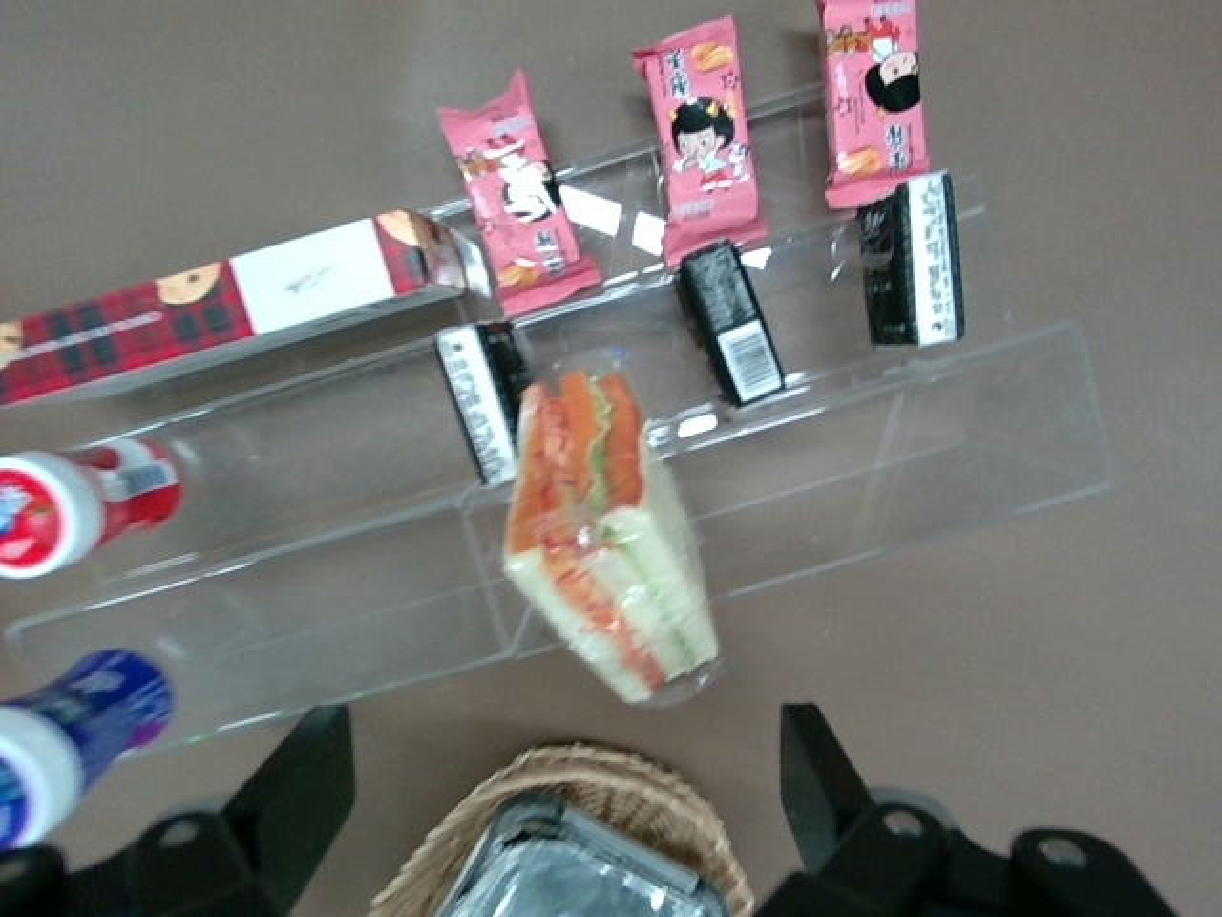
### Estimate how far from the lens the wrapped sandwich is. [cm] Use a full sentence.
Along the camera's viewing axis, the wrapped sandwich is 23.2 centimeters out.

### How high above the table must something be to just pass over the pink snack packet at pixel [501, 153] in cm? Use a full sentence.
The top of the pink snack packet at pixel [501, 153] is 6.6 centimeters above the table.

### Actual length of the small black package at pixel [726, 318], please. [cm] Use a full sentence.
Tip to tip, the small black package at pixel [726, 318] measures about 7.1 centimeters.

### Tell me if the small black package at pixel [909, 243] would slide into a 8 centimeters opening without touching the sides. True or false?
True

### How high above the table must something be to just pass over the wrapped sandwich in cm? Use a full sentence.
The top of the wrapped sandwich is 25.3 centimeters above the table.

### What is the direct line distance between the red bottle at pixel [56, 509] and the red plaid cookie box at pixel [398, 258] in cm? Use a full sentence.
A string stretched from the red bottle at pixel [56, 509] to the red plaid cookie box at pixel [398, 258] would measure 18.8 centimeters.

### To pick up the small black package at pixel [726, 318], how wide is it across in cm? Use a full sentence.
The breadth of the small black package at pixel [726, 318] is about 3.2 centimeters.

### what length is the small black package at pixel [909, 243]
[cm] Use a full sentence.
The physical length of the small black package at pixel [909, 243] comes to roughly 7.1 centimeters.

